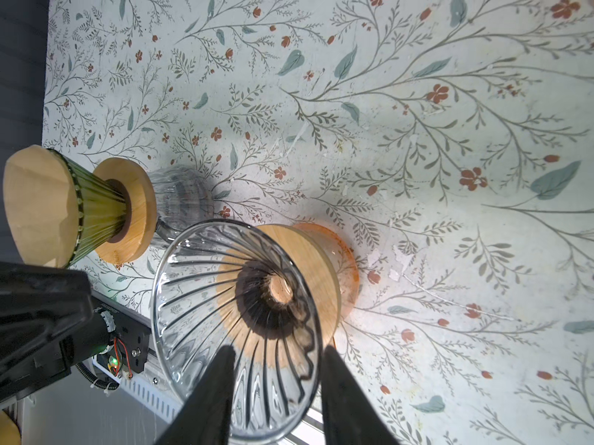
<question>how far the green dripper seen at (99, 208) from the amber carafe seen at (351, 265)
(A) 22.9 centimetres
(B) 5.8 centimetres
(C) 2.9 centimetres
(D) 11.5 centimetres</question>
<answer>(A) 22.9 centimetres</answer>
<question>Is the spot at pixel (347, 80) out past 49 centimetres from the camera?
(A) Yes
(B) No</question>
<answer>(B) No</answer>
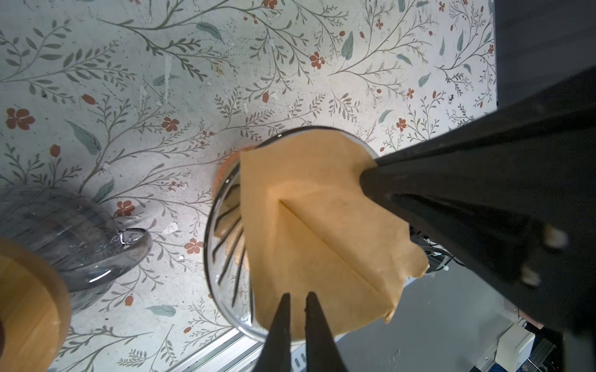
<question>how far the spot at pixel (315, 54) from the spot at pixel (150, 133)
(A) 43.7 centimetres
(B) 20.2 centimetres</question>
<answer>(B) 20.2 centimetres</answer>
<question>Is the spot at pixel (315, 54) out past 50 centimetres from the camera?
(A) Yes
(B) No</question>
<answer>(B) No</answer>
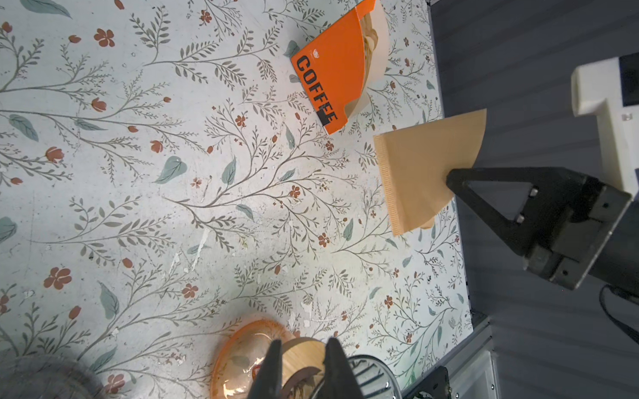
<question>how far the brown paper coffee filter seen at (418, 173) from the spot at pixel (571, 255)
(A) 61.2 centimetres
(B) 12.8 centimetres
(C) 28.0 centimetres</question>
<answer>(B) 12.8 centimetres</answer>
<question>Is the brown paper coffee filter seen at (418, 173) out past 50 centimetres from the camera?
(A) No
(B) Yes</question>
<answer>(A) No</answer>
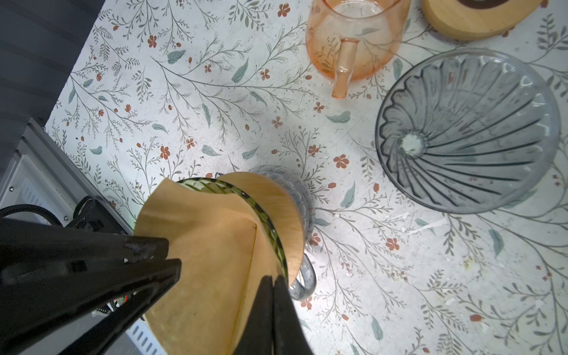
<question>how far the spot at pixel (162, 131) from the spot at pixel (173, 220)
(A) 179.2 centimetres
(B) 22.6 centimetres
(C) 45.1 centimetres
(D) 89.9 centimetres</question>
<answer>(B) 22.6 centimetres</answer>
<question>Is the spot at pixel (67, 188) out past 17 centimetres from the camera?
(A) No
(B) Yes</question>
<answer>(B) Yes</answer>
